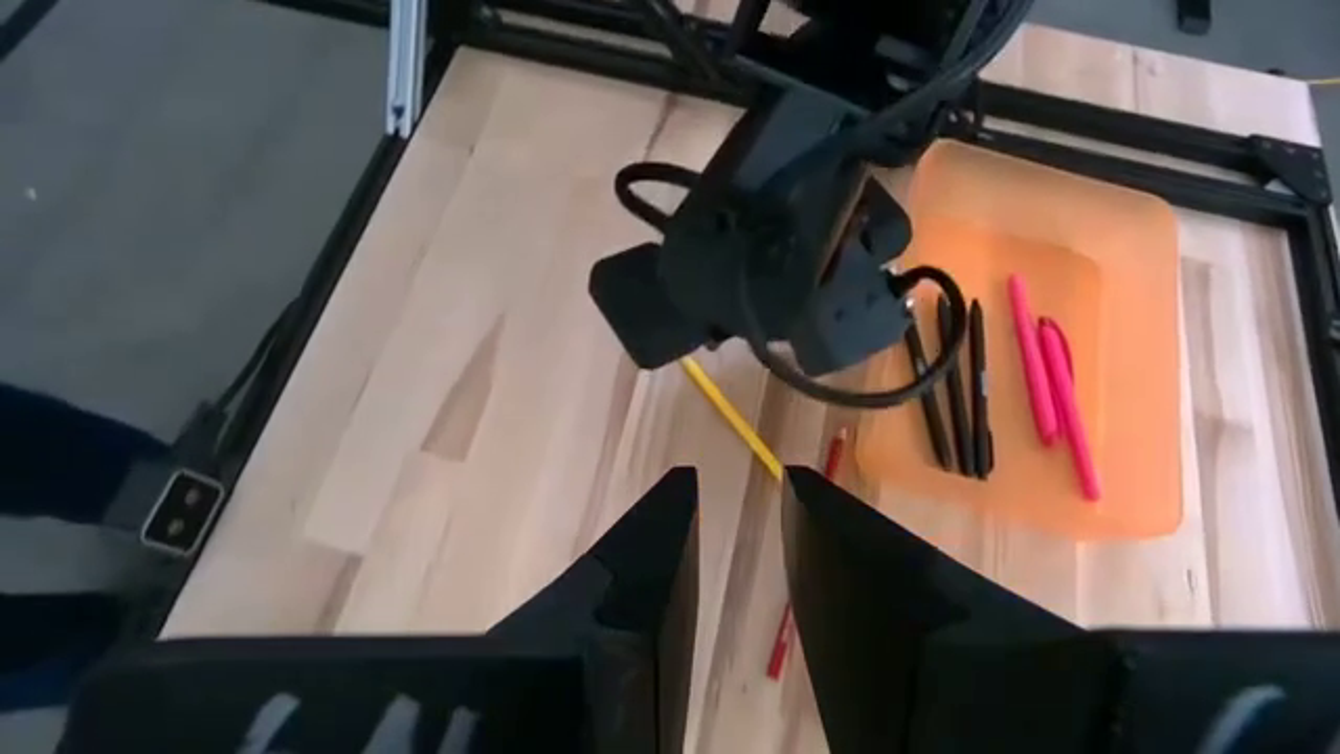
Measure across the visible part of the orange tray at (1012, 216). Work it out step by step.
True size ≈ 26.1 cm
Opposite edges: (1010, 517), (1082, 179)
Size in pixels = sqrt((1082 - 1010)^2 + (517 - 179)^2) = 346 px
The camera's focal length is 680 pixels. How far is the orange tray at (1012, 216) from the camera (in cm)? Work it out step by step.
Depth = focal length * true size / size in pixels = 680 * 26.1 / 346 = 51.3 cm
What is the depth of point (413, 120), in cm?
55.5
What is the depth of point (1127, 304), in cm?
52.2
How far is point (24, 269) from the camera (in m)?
1.407
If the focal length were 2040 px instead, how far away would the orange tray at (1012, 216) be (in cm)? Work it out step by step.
Depth = focal length * true size / size in pixels = 2040 * 26.1 / 346 = 153.9 cm
